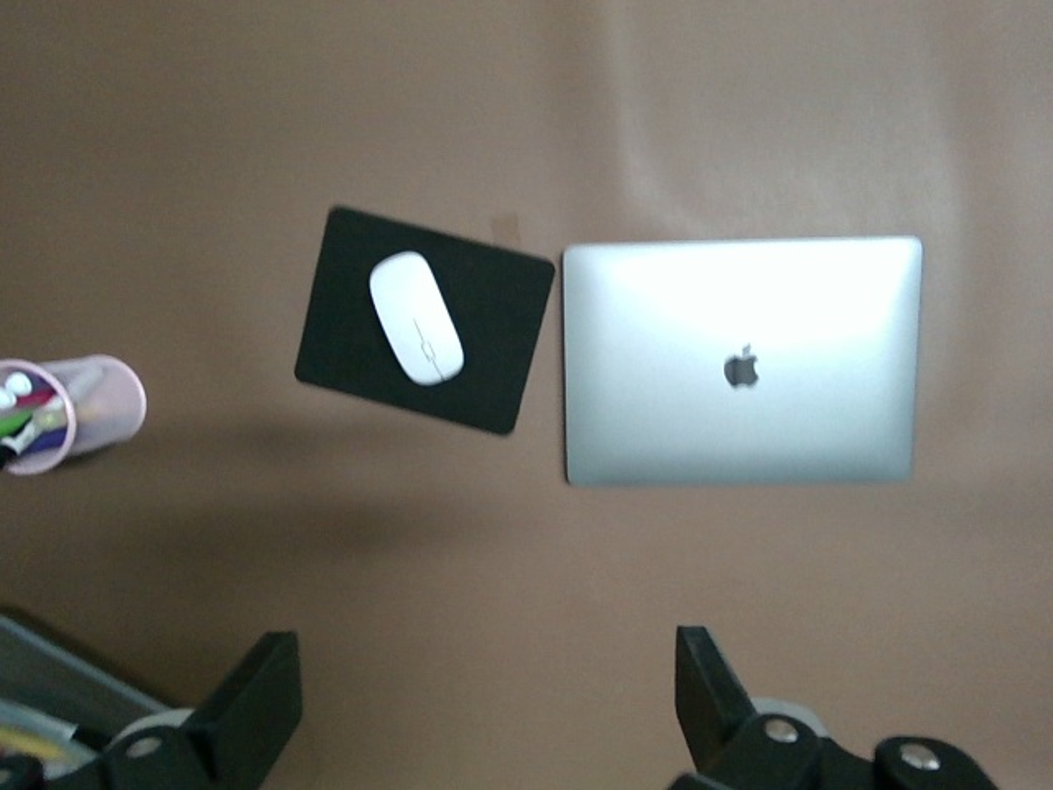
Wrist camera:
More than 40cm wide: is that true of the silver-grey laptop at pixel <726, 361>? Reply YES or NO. NO.
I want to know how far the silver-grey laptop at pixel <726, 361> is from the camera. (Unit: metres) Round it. Roughly 0.55m.
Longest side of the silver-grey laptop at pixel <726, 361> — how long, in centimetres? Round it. Roughly 30cm.
